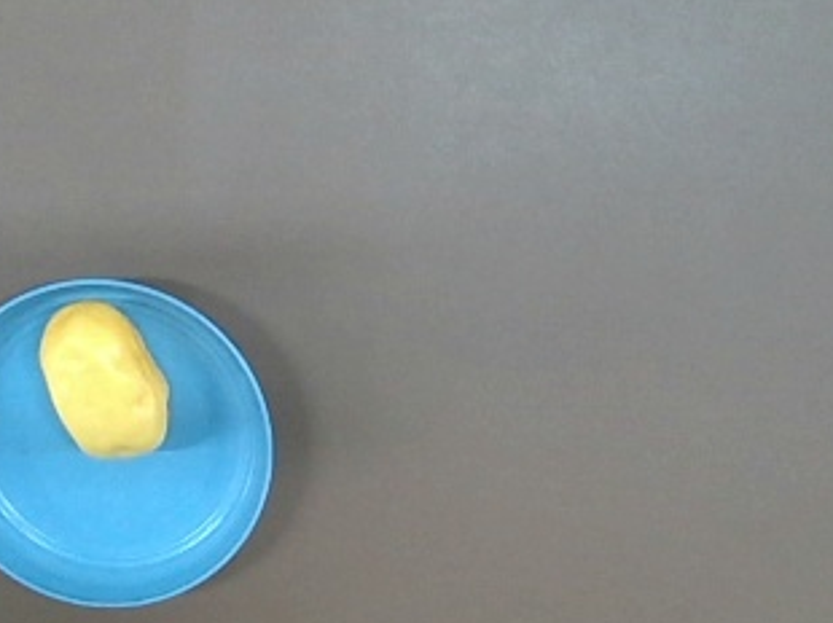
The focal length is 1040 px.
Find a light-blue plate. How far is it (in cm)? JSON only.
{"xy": [92, 533], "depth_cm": 62.9}
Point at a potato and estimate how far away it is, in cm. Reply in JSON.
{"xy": [106, 377], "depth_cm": 55.9}
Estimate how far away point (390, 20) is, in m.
0.570
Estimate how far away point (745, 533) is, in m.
0.626
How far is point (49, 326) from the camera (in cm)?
57.1
